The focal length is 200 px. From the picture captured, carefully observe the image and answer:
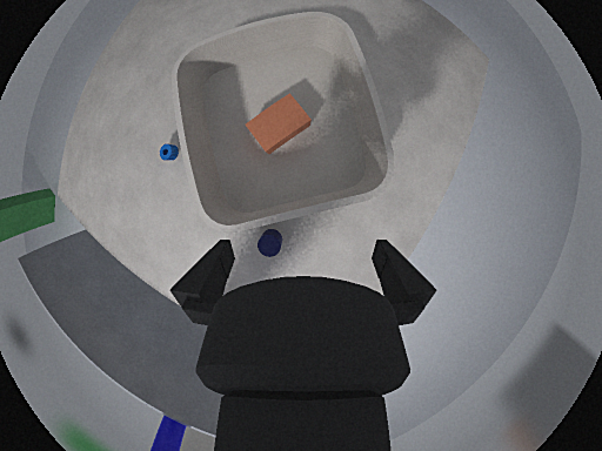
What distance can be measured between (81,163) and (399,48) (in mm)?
650

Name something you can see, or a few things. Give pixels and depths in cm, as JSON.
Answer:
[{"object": "gear", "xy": [171, 154], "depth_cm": 23.0}, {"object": "cylinder", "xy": [269, 243], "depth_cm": 25.1}, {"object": "bin", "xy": [306, 161], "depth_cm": 25.3}, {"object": "block", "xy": [279, 123], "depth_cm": 21.2}]

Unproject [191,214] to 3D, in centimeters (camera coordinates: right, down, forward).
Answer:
(-16.3, -1.7, 27.0)

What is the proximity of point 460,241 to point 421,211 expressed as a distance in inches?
54.73

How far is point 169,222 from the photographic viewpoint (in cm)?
27.3

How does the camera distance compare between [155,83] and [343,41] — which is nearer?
[343,41]

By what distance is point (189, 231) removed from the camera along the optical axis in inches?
10.89

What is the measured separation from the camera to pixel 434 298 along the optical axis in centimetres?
132.0

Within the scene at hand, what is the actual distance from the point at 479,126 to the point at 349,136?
1627 mm

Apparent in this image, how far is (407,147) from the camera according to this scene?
25.0cm

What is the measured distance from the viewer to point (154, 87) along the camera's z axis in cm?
21.7

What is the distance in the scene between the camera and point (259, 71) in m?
0.220

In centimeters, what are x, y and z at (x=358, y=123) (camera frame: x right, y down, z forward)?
(7.4, -13.2, 23.3)

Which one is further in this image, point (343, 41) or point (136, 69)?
point (136, 69)

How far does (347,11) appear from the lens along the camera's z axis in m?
0.191

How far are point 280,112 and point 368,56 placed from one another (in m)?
0.172

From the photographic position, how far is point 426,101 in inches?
9.11

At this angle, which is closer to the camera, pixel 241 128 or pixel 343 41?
pixel 343 41
